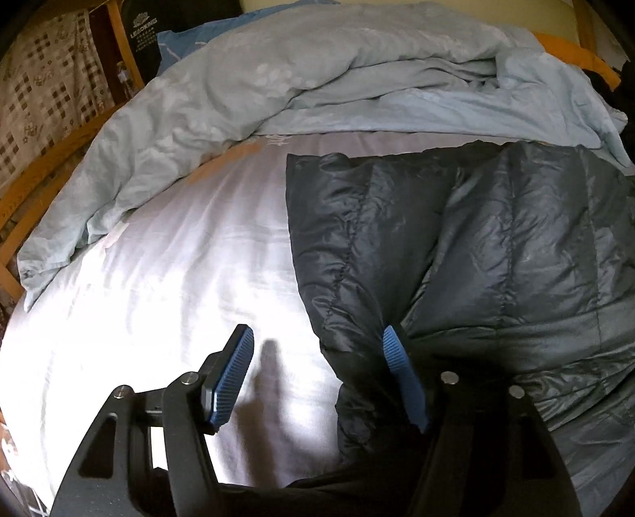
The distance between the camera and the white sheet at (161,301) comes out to 17 centimetres.
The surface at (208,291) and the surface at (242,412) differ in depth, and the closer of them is the surface at (242,412).
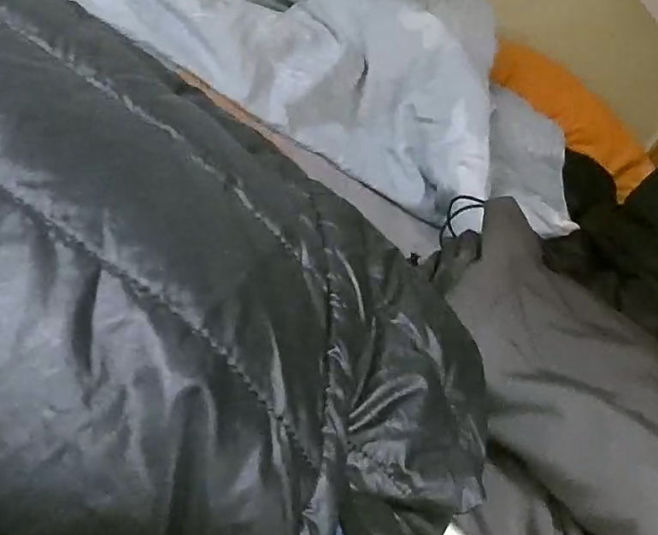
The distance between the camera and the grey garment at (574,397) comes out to 25 centimetres.
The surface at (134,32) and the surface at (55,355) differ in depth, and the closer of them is the surface at (55,355).
